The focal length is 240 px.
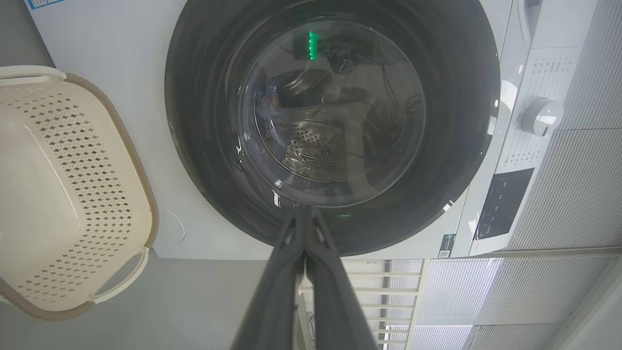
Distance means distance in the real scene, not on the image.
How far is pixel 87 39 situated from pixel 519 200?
2.528ft

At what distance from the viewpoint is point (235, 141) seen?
38.9cm

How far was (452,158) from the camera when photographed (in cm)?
34.3

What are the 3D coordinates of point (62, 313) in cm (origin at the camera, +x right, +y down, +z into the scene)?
(-30.4, 17.6, 26.7)

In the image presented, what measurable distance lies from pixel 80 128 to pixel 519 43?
2.136 feet

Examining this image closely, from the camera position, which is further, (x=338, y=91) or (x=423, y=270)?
(x=423, y=270)

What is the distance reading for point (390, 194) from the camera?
40.3 cm

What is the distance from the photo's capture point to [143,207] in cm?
41.4

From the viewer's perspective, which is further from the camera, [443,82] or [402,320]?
[402,320]

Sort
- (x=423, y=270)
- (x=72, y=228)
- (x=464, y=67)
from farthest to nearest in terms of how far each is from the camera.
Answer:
1. (x=423, y=270)
2. (x=72, y=228)
3. (x=464, y=67)

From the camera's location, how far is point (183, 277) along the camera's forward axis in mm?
695

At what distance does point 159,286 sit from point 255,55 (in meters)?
0.619

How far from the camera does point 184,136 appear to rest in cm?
35.9

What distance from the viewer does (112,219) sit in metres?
0.414

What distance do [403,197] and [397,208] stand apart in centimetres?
2.3

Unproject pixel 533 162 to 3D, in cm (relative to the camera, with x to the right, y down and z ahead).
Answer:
(37.1, -1.2, 37.9)

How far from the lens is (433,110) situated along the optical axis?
1.124 ft
